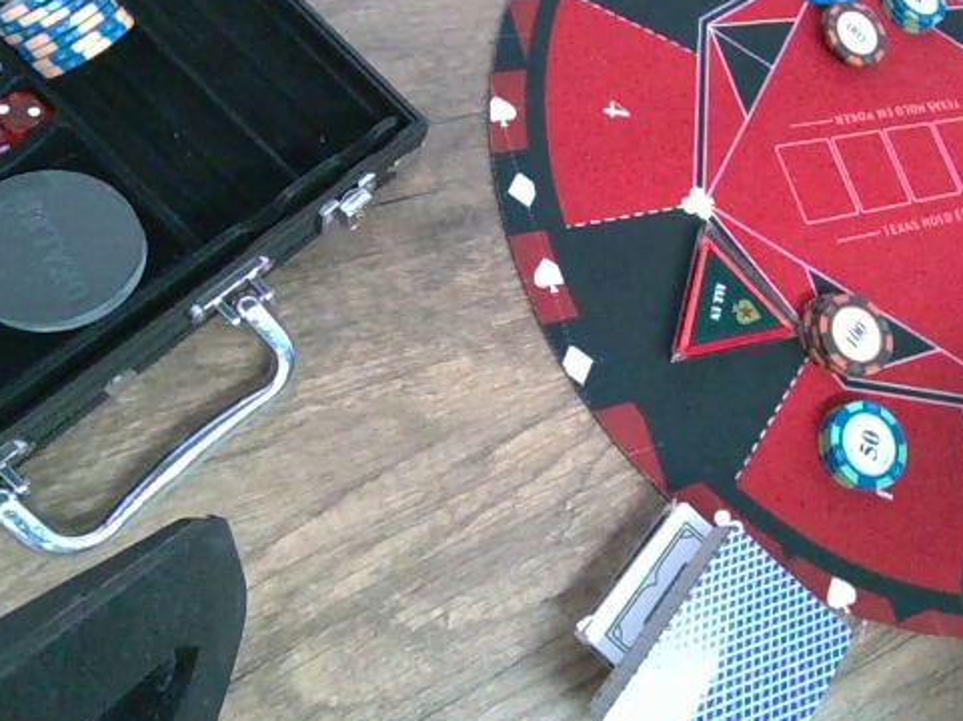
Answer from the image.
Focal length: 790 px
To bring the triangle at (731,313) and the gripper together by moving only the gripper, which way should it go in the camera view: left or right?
right
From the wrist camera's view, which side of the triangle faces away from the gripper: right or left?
right
